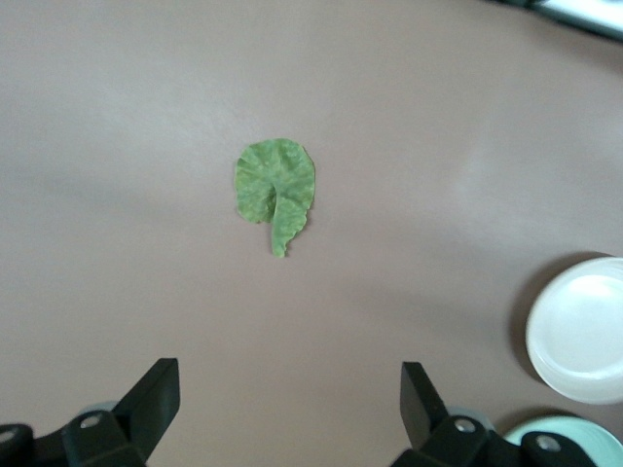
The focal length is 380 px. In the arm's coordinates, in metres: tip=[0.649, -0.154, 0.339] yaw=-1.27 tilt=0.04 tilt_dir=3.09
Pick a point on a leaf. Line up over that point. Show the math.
Leaf: at (275, 174)
Spot straight below the gripper: (310, 253)
Gap right in the image: about -0.040 m
Gap up in the image: about 0.104 m
Image right, in the arm's axes = (cos(yaw), sin(yaw)) = (cos(-1.27), sin(-1.27)) = (0.296, -0.955)
Image up, in the arm's axes = (-sin(yaw), cos(yaw)) = (0.955, 0.296)
Move = gap right * image right + gap up * image up = -0.040 * (0.296, -0.955) + 0.104 * (0.955, 0.296) = (0.087, 0.069) m
Target = tip + move = (0.649, -0.154) + (0.087, 0.069) = (0.736, -0.085) m
Distance to move = sqrt(0.087^2 + 0.069^2) = 0.111 m
Lined up before the move (within 0.02 m)? 0.111 >= 0.02, so no
